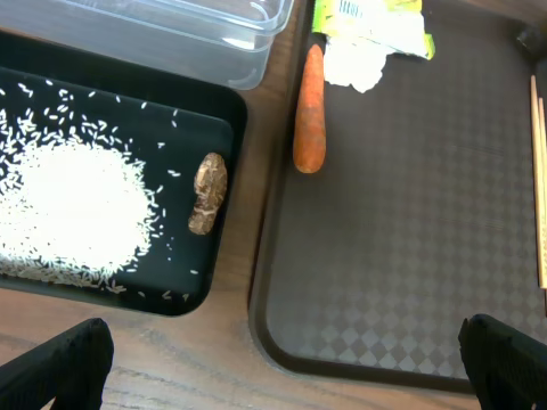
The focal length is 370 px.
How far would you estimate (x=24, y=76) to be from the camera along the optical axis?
0.328m

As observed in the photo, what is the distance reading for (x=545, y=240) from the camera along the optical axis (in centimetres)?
35.6

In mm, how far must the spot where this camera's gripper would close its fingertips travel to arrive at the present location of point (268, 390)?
222

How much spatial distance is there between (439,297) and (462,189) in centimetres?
11.1

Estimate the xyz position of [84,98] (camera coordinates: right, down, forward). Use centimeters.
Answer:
(-16.6, -9.4, 33.0)

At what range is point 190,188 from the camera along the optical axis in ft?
1.051

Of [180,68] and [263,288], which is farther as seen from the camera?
[180,68]

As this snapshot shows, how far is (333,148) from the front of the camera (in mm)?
351

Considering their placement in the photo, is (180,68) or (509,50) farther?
(509,50)

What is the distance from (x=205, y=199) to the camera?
0.303 metres

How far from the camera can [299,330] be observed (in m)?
0.303

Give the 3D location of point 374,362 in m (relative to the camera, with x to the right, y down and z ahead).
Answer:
(0.084, 0.132, 0.304)

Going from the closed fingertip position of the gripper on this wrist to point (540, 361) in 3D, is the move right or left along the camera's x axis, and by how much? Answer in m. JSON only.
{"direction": "right", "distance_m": 0.047}

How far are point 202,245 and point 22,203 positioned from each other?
14.5cm

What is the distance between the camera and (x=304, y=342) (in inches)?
11.86

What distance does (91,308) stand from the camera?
0.939 feet

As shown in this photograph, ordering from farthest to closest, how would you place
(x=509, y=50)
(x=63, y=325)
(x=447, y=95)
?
(x=509, y=50) > (x=447, y=95) > (x=63, y=325)

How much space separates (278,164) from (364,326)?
15.9cm

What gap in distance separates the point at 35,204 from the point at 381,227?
11.48 inches

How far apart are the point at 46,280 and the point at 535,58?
1.808 feet

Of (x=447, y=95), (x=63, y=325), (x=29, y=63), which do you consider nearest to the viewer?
(x=63, y=325)

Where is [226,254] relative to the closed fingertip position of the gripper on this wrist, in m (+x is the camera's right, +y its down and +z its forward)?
(-0.042, 0.008, 0.216)

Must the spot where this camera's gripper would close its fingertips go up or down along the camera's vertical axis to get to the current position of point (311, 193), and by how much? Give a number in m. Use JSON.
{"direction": "up", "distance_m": 0.045}

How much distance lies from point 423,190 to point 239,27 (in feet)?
0.726

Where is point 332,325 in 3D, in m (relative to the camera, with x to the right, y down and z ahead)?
(0.049, 0.101, 0.308)

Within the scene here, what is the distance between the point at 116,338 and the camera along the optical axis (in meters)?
0.283

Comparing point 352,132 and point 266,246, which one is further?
point 352,132
